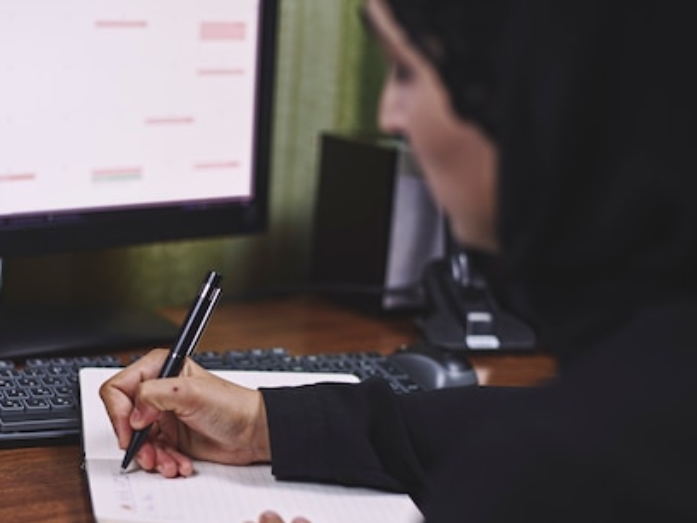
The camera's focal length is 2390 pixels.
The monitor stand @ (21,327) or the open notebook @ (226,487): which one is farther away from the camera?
The monitor stand
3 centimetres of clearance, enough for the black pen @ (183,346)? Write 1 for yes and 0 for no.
1
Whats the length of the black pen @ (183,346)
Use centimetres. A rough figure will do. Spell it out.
Fourteen centimetres
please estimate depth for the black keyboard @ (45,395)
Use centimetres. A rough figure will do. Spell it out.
One hundred sixty-three centimetres
